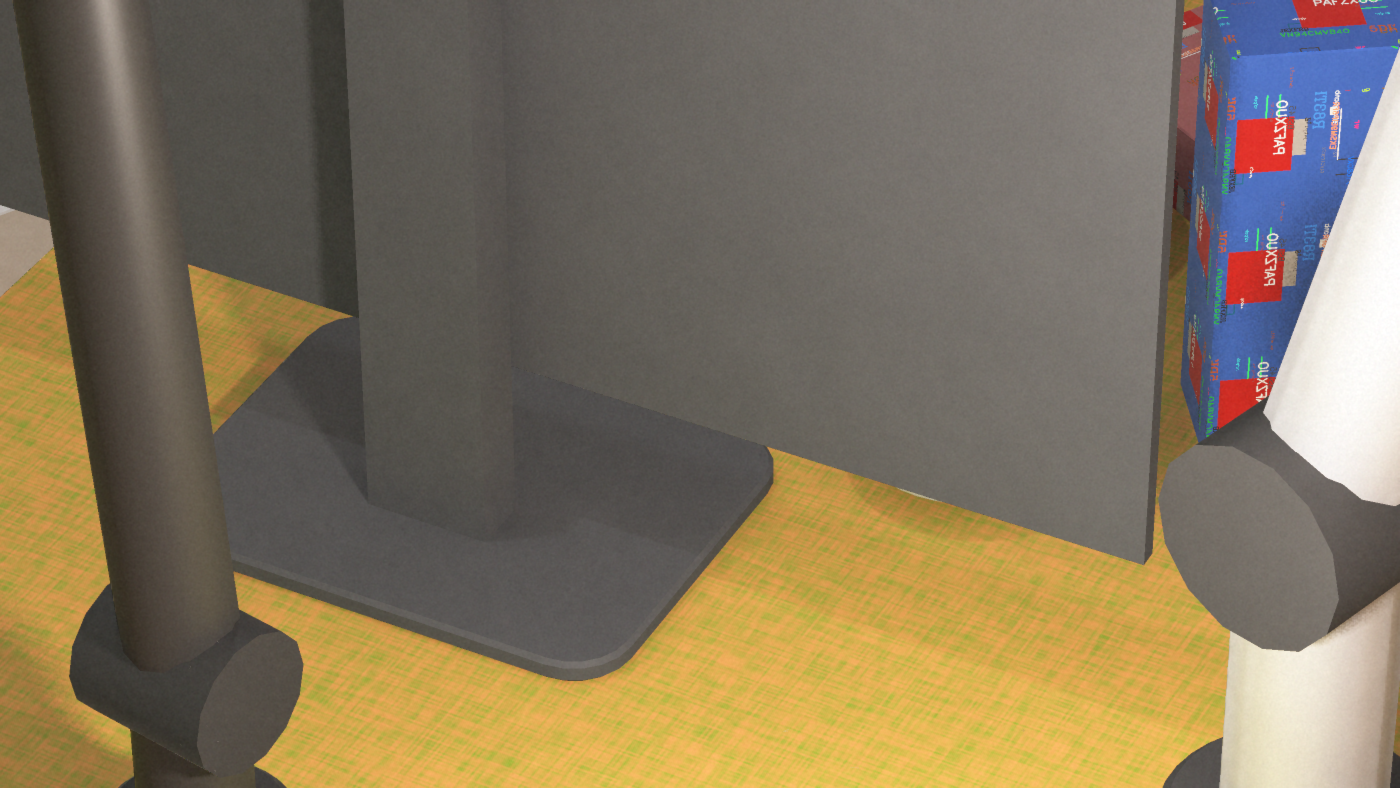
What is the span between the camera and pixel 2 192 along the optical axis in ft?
7.685

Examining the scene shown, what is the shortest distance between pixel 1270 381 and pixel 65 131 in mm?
630

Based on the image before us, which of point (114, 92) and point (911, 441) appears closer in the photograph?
point (114, 92)

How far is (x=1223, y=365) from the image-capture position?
90.79 inches

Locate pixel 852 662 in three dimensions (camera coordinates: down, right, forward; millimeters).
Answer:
(107, 61, 2235)

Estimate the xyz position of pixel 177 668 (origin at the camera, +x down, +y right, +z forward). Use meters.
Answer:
(0.099, -0.189, 2.035)

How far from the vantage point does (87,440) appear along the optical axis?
1.983m

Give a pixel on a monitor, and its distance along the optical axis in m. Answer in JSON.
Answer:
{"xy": [667, 265], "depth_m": 2.186}

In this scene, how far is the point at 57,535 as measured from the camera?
7.551 ft

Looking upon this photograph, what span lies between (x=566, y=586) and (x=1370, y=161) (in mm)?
490

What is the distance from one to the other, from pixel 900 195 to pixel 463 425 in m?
0.237

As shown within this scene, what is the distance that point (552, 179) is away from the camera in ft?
7.184

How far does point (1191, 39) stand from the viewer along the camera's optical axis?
2.510 m

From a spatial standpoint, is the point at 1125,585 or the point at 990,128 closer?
the point at 990,128

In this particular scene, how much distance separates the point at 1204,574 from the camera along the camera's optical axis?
2017 mm

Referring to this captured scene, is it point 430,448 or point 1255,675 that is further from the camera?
point 430,448

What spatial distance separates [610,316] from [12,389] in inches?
12.04

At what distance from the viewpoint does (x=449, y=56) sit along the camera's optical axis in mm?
2143
